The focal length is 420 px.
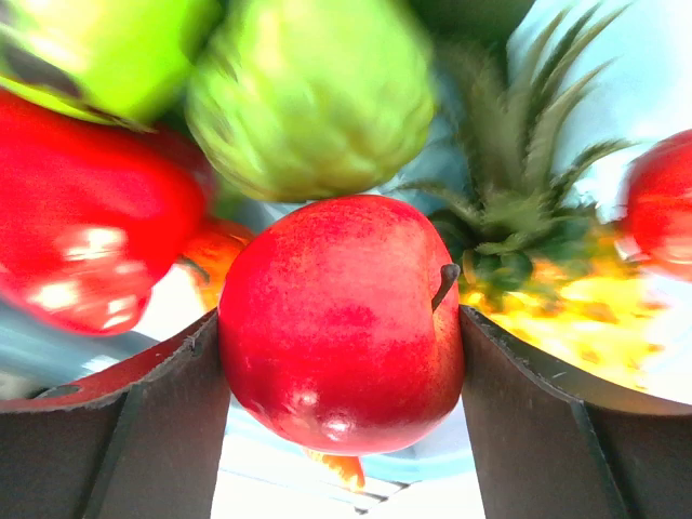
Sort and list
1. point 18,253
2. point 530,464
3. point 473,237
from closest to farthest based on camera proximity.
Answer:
1. point 530,464
2. point 18,253
3. point 473,237

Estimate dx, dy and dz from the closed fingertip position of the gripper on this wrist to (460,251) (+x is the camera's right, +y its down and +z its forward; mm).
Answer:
(50, -21, 34)

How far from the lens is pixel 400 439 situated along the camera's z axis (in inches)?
4.56

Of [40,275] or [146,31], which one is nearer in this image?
[146,31]

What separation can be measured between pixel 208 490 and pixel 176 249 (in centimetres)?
9.1

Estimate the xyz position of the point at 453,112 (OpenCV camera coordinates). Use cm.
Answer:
(4.1, -5.7, 16.3)

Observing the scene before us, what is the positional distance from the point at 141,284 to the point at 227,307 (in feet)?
0.188

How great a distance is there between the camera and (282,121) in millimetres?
116

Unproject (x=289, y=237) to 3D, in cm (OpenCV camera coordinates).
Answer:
(-1.7, -0.7, 12.1)

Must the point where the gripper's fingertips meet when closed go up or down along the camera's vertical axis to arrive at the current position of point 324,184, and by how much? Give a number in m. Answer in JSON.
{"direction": "up", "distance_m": 0.041}

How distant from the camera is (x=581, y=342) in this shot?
0.169 metres

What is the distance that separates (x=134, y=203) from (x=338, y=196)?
0.228 feet

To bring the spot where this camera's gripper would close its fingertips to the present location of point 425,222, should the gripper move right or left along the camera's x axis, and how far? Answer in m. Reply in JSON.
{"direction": "right", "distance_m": 0.026}

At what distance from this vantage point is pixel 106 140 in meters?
0.136

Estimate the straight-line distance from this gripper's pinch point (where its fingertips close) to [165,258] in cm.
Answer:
7.2

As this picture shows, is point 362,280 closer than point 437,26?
Yes

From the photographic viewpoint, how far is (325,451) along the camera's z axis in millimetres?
118

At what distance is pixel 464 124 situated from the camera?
162 millimetres

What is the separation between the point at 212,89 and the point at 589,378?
0.117 m

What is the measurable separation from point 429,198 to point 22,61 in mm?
143

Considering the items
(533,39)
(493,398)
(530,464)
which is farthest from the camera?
(533,39)

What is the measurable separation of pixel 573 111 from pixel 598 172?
3.3cm

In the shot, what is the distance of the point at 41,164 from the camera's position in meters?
0.127

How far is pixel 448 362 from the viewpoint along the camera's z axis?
0.392ft

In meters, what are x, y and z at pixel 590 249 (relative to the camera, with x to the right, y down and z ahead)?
(0.095, -0.004, 0.164)

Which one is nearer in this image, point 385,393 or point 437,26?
point 385,393

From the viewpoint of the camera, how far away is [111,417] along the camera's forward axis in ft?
0.218
